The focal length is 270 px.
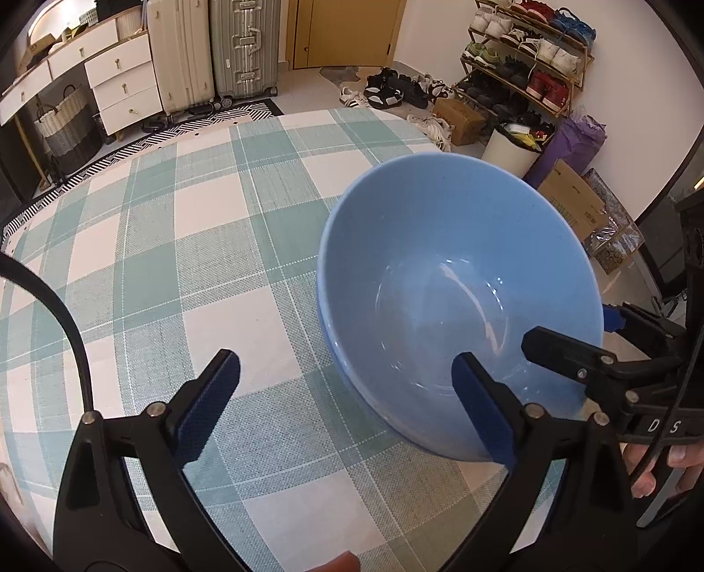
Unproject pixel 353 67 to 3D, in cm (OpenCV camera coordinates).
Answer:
(9.8, -200.4, 205.3)

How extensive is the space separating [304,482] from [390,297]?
17.8cm

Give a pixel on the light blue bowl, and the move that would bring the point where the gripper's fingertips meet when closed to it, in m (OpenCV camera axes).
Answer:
(458,282), offset (0.114, -0.027, 0.119)

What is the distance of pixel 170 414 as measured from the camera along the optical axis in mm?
61

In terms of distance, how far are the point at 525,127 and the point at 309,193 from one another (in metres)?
1.40

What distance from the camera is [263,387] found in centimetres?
20.8

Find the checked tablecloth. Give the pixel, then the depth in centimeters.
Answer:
(176,264), 25.4 centimeters

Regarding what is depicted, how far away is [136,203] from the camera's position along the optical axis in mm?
291

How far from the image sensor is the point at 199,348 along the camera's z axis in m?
0.22

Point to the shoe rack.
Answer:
(528, 57)

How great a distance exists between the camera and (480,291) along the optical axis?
246 millimetres

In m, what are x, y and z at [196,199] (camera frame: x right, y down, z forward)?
(-0.191, -0.098, 0.303)

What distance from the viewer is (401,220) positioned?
0.22 m

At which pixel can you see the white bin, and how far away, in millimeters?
[506, 150], 1106 millimeters

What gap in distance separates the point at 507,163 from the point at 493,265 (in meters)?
1.30

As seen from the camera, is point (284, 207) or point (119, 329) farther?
point (284, 207)

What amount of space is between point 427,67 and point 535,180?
4.958 feet

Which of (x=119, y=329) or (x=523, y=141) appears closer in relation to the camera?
(x=119, y=329)

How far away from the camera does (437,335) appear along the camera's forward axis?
22.8cm

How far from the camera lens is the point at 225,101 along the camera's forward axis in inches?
54.24

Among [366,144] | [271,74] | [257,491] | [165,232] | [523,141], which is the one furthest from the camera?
[271,74]
